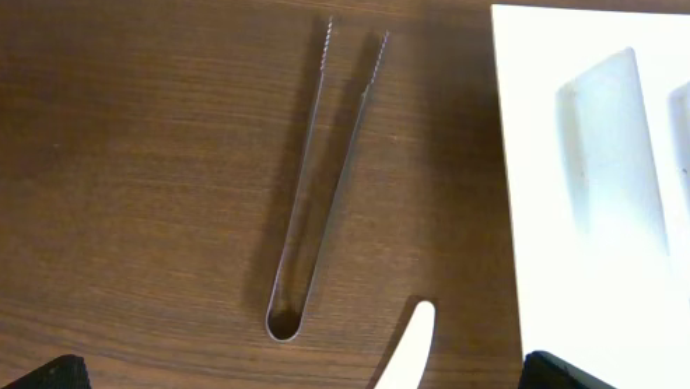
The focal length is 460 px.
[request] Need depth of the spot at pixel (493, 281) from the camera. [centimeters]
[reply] ~30.1 cm
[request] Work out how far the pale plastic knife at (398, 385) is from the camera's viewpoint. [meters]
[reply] ~0.272 m
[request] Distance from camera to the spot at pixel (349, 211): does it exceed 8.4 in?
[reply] yes
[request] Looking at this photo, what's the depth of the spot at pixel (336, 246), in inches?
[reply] ~11.7 in
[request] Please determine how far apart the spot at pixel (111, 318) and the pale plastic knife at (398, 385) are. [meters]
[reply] ~0.181 m
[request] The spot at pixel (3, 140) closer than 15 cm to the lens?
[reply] no
